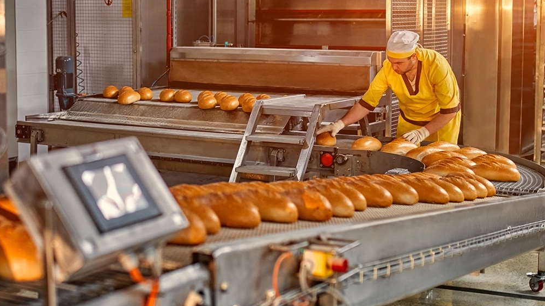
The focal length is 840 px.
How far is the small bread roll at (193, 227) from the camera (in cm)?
190.9
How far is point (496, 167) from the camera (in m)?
3.227
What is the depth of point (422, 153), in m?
3.738
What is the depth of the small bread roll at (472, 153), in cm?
354.9
